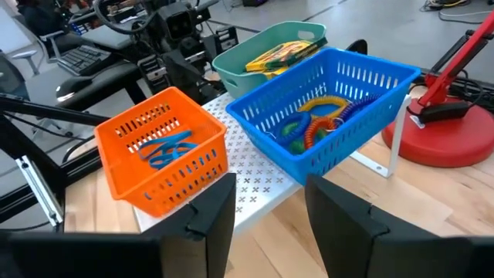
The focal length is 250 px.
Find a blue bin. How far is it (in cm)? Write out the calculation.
Location: (347, 74)
Opposite edges: (301, 62), (364, 142)
Apparent size = sqrt((364 - 301)^2 + (142 - 62)^2) = 102 px
True size ≈ 11.3 cm
Depth = focal length * true size / apparent size = 250 * 11.3 / 102 = 27.7 cm
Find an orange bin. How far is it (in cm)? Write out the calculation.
Location: (155, 189)
Opposite edges: (108, 182), (219, 122)
Apparent size = sqrt((219 - 108)^2 + (182 - 122)^2) = 126 px
True size ≈ 11.3 cm
Depth = focal length * true size / apparent size = 250 * 11.3 / 126 = 22.4 cm
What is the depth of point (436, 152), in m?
0.35
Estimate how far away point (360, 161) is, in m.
0.40
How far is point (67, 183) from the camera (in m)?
0.57
